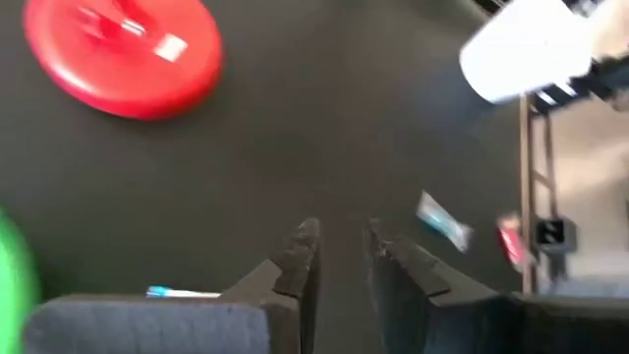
Operator: What is the distance that the fingertips are from the green bowl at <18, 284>? Reply in plain English.
Robot: roughly 12.9 cm
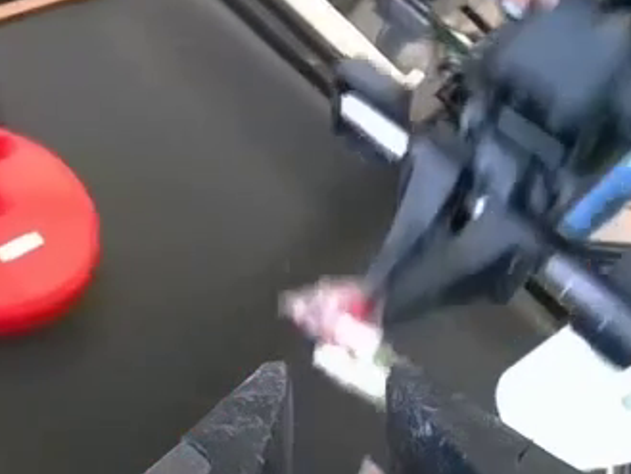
Operator: What is the distance that the fingertips are from the small white tag at <25, 242>? Reply in plain English.
Robot: roughly 33.1 cm
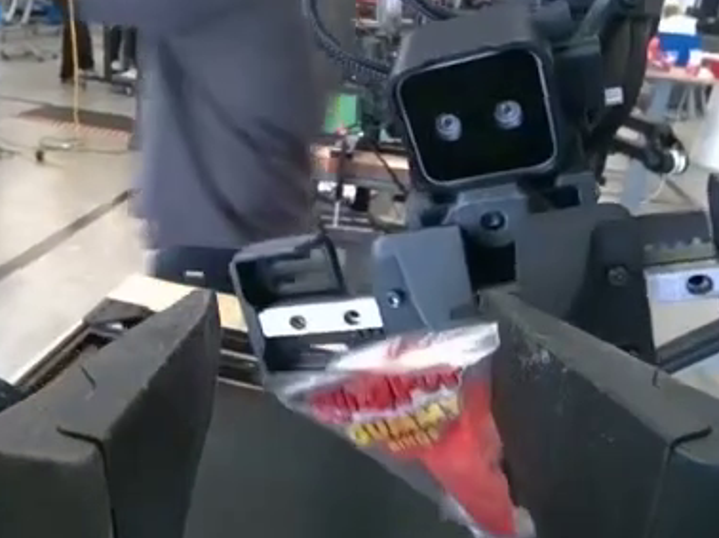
Operator: What is the distance that the fingertips are from the packet? Reply in plain English.
Robot: roughly 1.6 cm
